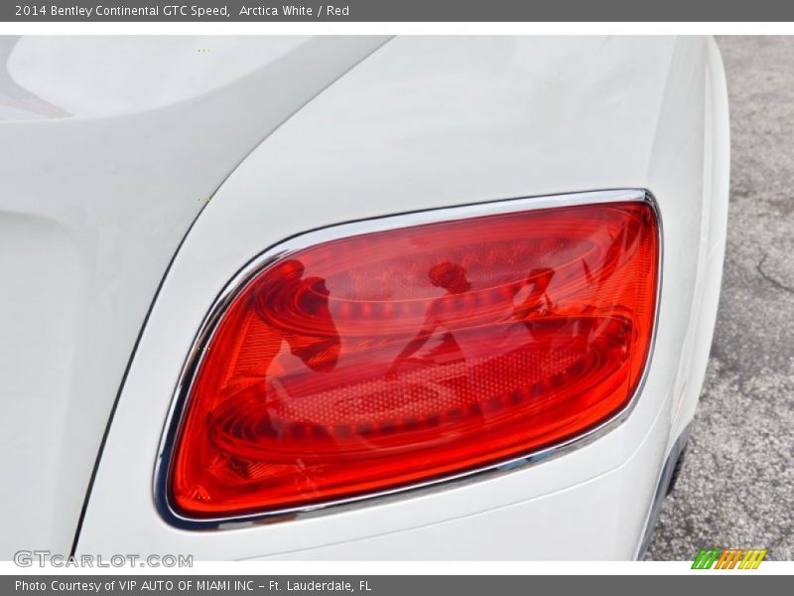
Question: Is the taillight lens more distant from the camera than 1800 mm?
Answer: No.

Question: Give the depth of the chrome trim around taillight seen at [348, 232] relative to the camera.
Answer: About 820 mm.

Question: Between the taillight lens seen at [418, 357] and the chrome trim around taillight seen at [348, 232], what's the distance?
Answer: About 110 mm.

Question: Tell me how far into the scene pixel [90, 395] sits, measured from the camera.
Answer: About 856 mm.

